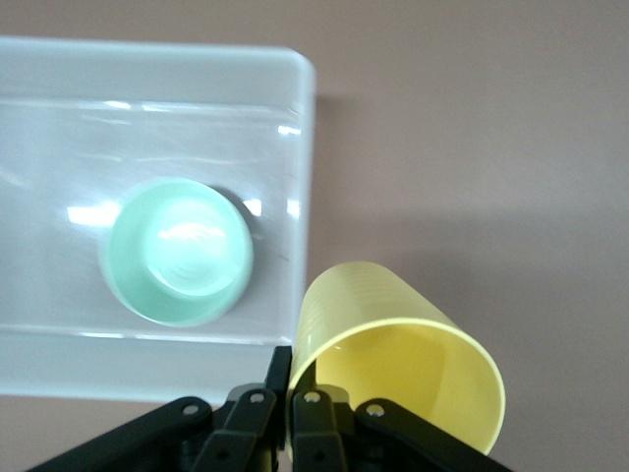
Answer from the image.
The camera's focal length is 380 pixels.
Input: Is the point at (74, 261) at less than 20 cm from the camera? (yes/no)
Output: No.
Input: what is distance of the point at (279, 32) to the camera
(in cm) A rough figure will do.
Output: 34
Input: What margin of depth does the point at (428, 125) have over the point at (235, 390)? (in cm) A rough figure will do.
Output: 22
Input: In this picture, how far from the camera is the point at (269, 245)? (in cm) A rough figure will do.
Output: 35
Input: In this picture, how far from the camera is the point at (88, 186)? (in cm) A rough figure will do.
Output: 35
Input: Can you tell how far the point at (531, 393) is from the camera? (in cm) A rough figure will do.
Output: 37
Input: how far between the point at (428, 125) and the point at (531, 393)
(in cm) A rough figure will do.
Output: 28
